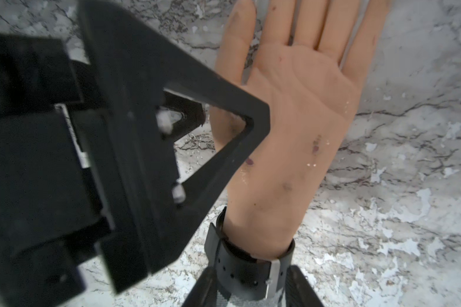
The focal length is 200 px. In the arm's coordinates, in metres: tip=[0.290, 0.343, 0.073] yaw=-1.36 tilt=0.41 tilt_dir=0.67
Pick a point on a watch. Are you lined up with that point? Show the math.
Watch: at (261, 279)
Spot straight below the gripper: (262, 224)
Offset right in the image ~ 0.004 m
Offset up in the image ~ -0.014 m
Image right, in the arm's axes = (cos(yaw), sin(yaw)) = (cos(-1.36), sin(-1.36)) = (0.209, -0.978)
Image up, in the arm's axes = (-sin(yaw), cos(yaw)) = (0.978, 0.209)
Move = offset right * image right + offset up * image up = 0.004 * (0.209, -0.978) + (-0.014) * (0.978, 0.209) = (-0.013, -0.007) m
Target = tip + move = (0.290, 0.343) + (-0.013, -0.007) = (0.277, 0.336) m
Distance to move = sqrt((-0.013)**2 + (-0.007)**2) = 0.015 m
Lined up (within 0.02 m)? 0.015 < 0.02, so yes
